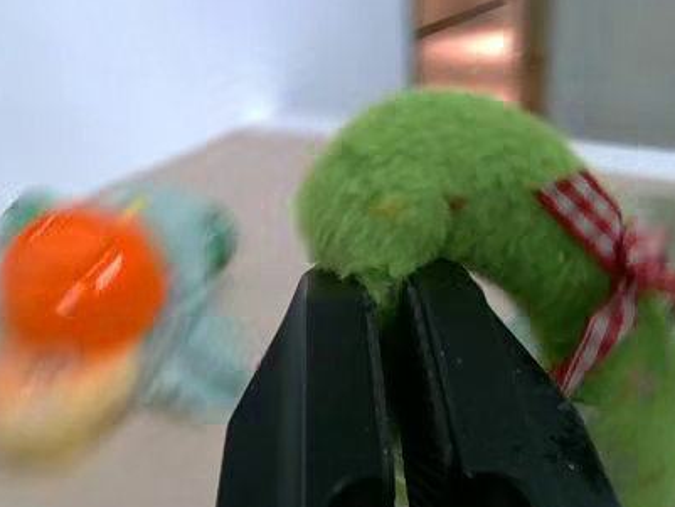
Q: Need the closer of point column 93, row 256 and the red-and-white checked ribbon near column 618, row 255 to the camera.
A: red-and-white checked ribbon near column 618, row 255
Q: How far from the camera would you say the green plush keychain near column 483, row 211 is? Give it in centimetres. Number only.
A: 9.5
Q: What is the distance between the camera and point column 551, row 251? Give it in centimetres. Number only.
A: 9.9
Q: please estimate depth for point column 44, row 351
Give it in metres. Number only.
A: 0.364
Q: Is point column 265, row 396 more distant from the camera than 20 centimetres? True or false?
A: false
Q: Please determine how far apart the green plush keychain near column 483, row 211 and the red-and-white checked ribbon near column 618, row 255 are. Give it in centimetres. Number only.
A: 2.2
